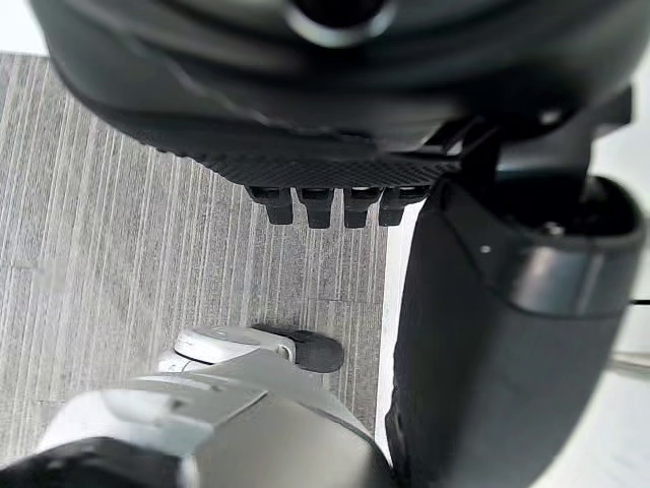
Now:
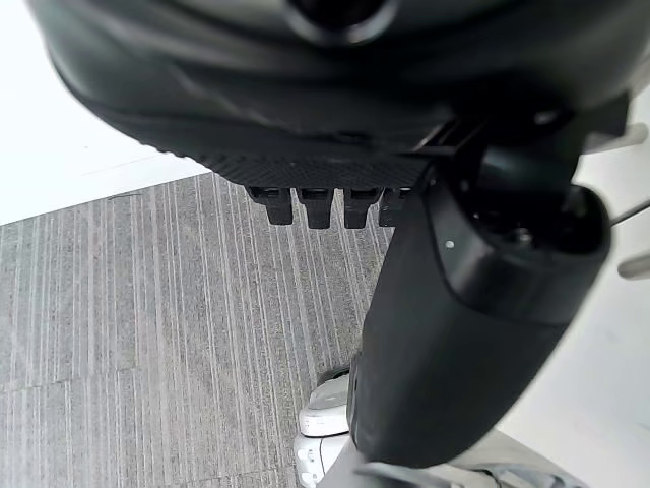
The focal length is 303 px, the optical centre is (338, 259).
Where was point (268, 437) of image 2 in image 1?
hidden
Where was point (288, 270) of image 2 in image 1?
[246, 216]
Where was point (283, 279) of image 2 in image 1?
[237, 223]
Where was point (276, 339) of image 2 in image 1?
[213, 282]
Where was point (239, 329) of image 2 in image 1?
[173, 262]
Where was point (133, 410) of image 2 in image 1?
[25, 315]
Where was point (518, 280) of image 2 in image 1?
on the gripper
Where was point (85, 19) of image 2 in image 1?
on the gripper
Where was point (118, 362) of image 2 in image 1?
[15, 257]
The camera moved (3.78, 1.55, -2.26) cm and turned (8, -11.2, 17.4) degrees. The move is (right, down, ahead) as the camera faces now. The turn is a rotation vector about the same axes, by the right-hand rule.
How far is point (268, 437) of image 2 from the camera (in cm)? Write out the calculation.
Same point in image 1: hidden, so can't triangulate
Depth by eye ≈ 56.7 cm
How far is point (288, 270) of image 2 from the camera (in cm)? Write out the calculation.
Same point in image 1: (246, 216)
Lens distortion: small
Corrected for the turn = (246, 216) rotated by (-8, 11.2, -17.4) degrees = (305, 278)
Parallax in x = 305 − 288 = 17 px
Pixels from centre = 305 − 338 = -33 px
Depth = (focal length × move right − pixels from centre × move ahead) ÷ parallax = (303 × 3.78 − (-33) × (-2.26)) ÷ 17 = (1145.34 − 74.58) ÷ 17 = 1070.76 ÷ 17 = 63.0 cm
